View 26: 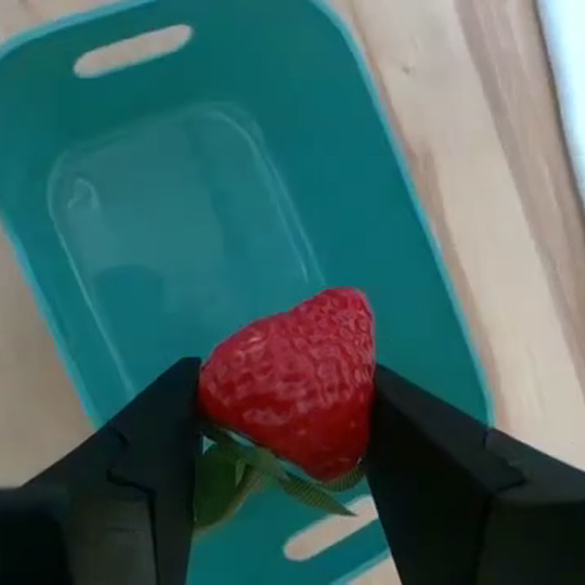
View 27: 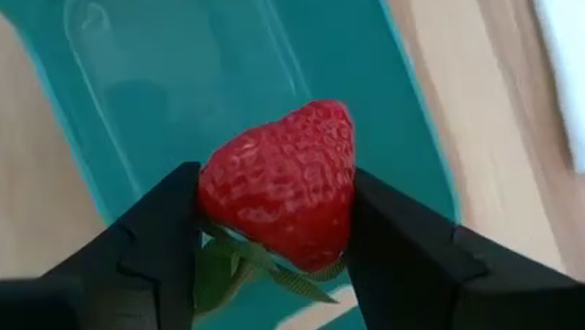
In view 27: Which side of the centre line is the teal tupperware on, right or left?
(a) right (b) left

(b)

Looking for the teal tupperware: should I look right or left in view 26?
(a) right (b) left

(b)

